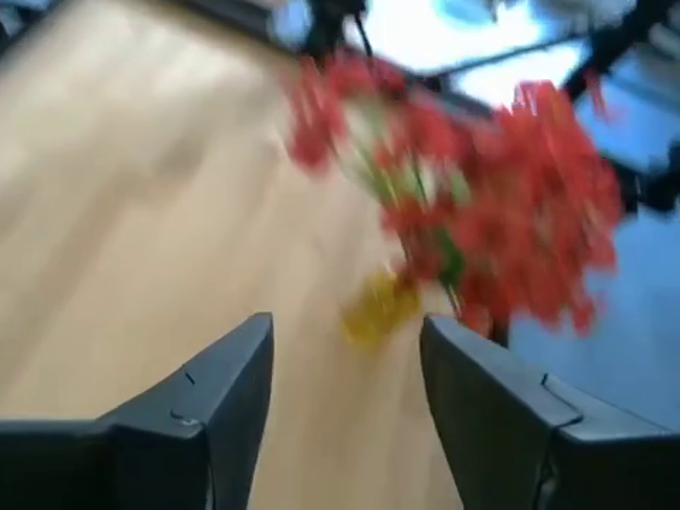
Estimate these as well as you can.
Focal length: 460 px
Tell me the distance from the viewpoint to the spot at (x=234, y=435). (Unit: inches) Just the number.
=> 2.8
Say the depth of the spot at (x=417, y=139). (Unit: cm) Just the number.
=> 26.0
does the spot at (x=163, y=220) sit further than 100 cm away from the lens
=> nope
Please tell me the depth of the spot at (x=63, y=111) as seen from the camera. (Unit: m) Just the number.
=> 0.552
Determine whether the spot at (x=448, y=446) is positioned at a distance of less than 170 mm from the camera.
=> yep
